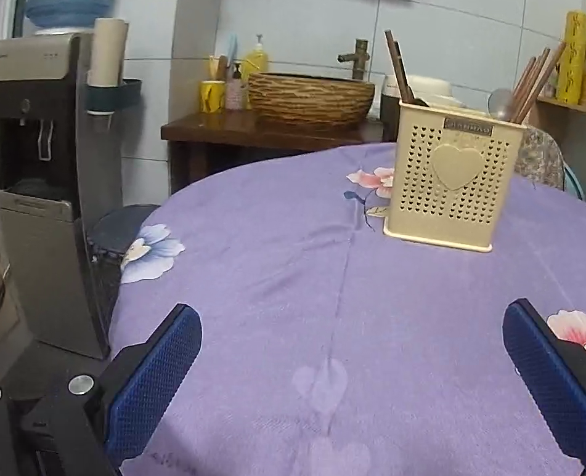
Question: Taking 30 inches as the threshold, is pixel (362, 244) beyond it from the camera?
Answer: No

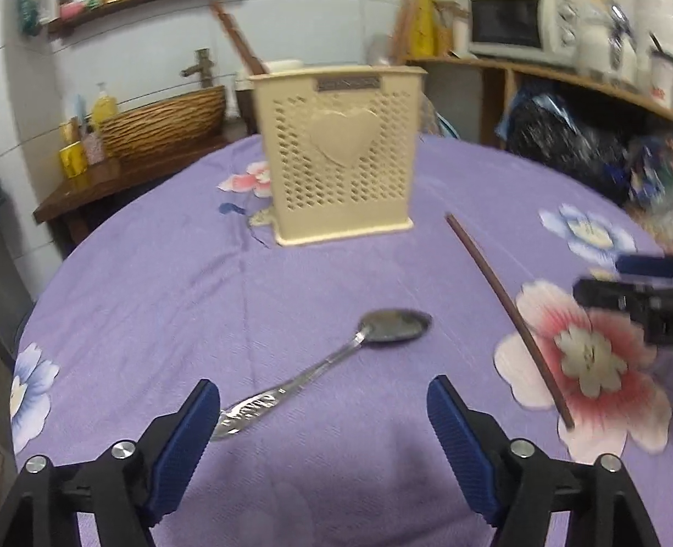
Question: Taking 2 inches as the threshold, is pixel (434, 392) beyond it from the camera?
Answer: Yes

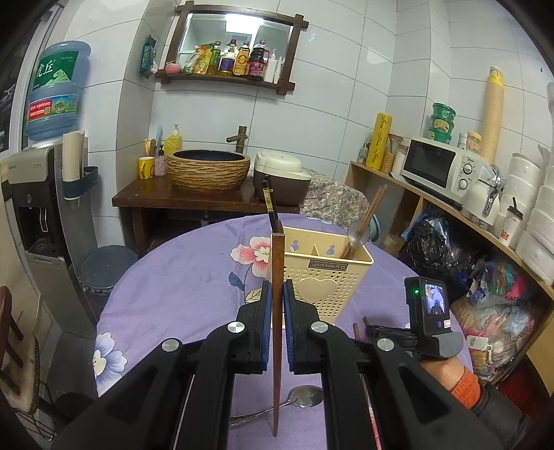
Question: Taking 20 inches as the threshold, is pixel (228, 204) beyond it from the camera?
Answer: Yes

